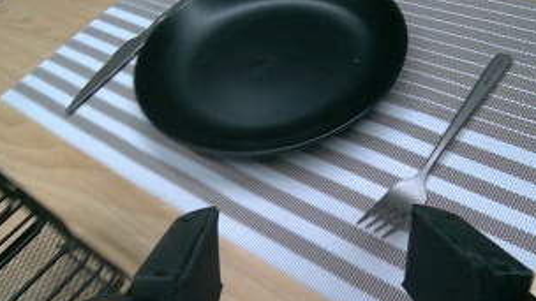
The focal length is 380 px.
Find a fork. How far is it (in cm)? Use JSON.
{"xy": [388, 212], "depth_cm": 23.8}
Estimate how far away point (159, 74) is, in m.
0.309
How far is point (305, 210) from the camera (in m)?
0.248
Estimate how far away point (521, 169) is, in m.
0.238
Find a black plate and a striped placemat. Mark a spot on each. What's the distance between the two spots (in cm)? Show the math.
Black plate: pixel (267, 69), depth ≈ 30.7 cm
Striped placemat: pixel (293, 199), depth ≈ 25.4 cm
Gap in the image plane ≈ 10.8 cm
Depth gap = 30.7 − 25.4 = 5.3 cm
Straight-line distance = √(gap in the image plane² + depth gap²) = √(10.8² + 5.3²) = 12.0 cm
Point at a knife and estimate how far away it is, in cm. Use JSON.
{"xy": [119, 62], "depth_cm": 35.3}
